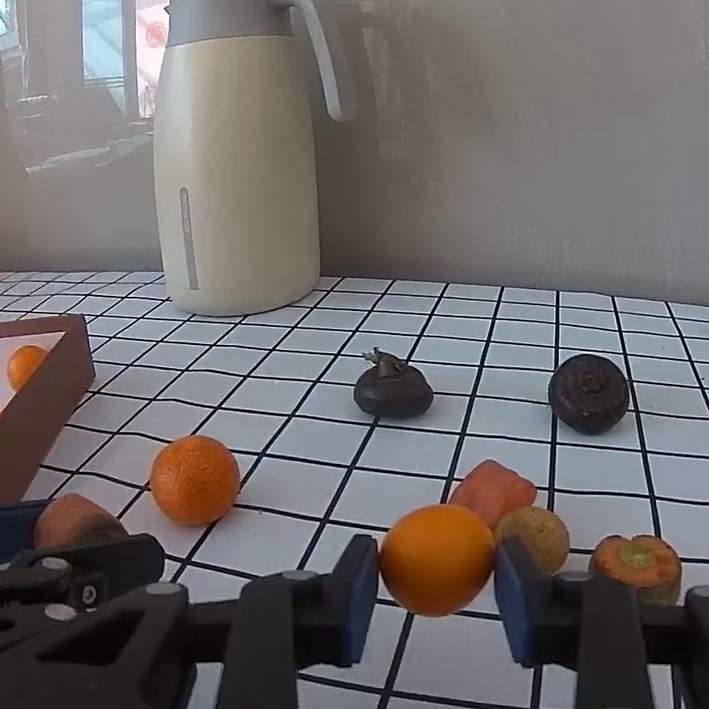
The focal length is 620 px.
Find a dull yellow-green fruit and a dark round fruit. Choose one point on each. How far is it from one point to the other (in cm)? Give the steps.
Dull yellow-green fruit: pixel (542, 523), depth ~ 22.2 cm
Dark round fruit: pixel (588, 388), depth ~ 31.7 cm
Offset in the image plane ~ 6.5 cm
Depth offset = 31.7 - 22.2 = 9.5 cm
Total distance = sqrt(offset in the image plane**2 + depth offset**2) = sqrt(6.5**2 + 9.5**2) = 11.5 cm
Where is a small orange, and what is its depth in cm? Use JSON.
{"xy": [195, 475], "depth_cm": 24.1}
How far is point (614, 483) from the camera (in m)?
0.285
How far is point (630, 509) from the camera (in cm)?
26.7
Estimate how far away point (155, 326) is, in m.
0.455
